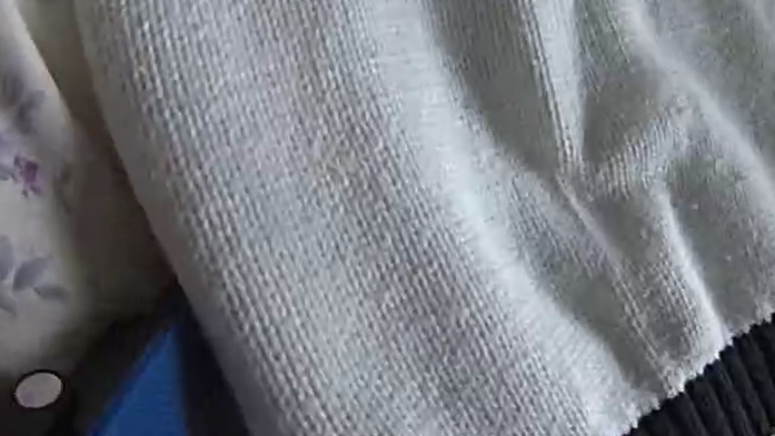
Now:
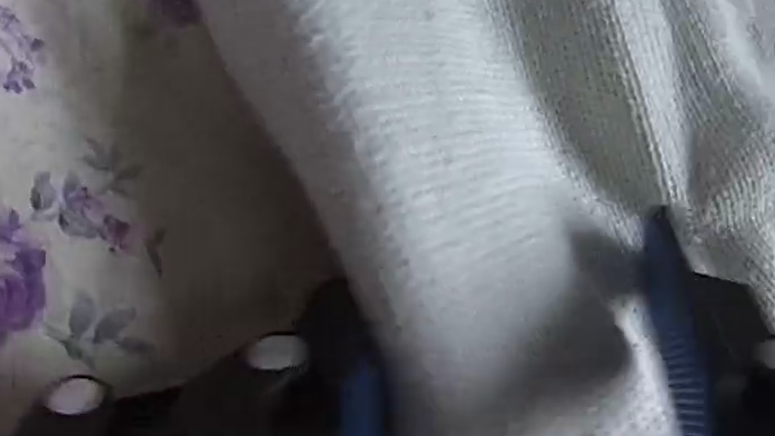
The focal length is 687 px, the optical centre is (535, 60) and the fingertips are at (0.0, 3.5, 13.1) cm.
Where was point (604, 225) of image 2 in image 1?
[501, 180]
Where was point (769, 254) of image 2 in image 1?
[659, 215]
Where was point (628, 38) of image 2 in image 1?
[535, 1]
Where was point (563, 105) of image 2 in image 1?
[467, 60]
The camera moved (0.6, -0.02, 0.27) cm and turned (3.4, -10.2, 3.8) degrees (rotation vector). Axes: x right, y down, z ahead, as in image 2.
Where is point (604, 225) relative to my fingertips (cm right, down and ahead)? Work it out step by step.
Match in image 1: (501, 180)
Lens distortion: small
With the camera's turn undone = (501, 180) rotated by (-3.4, 10.2, -3.8) degrees = (634, 222)
Disparity in x = 634 - 604 = 30 px
Pixels from centre = 634 - 535 = 99 px
Depth = (focal length * move right - pixels from centre * move ahead) / disparity = (687 * 0.6 - 99 * 0.27) / 30 = (412.2 - 26.73) / 30 = 385.47 / 30 = 12.8 cm
Right of the camera = (x - centre x) * depth / focal length = (604 - 535) * 12.8 / 687 = 1.3 cm
Down from the camera = (y - centre y) * depth / focal length = (225 - 60) * 12.8 / 687 = 3.1 cm
From the fingertips = (right, down, depth) - fingertips = (1.3, 3.1, 12.8) - (0.0, 3.5, 13.1) = (1.3, -0.4, -0.3) cm
If I closed now, would that point be between the fingertips? yes
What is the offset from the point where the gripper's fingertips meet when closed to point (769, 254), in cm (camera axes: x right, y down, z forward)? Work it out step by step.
Match in image 1: (659, 215)
Lens distortion: too large to triangulate
Depth by eye ≈ 13.1 cm
Right of the camera ≈ 4.8 cm
Down from the camera ≈ 4.0 cm
From the fingertips = (right, down, depth) - fingertips = (4.8, 4.0, 13.1) - (0.0, 3.5, 13.1) = (4.8, 0.5, 0.0) cm
If I closed now, would that point be between the fingertips? maybe
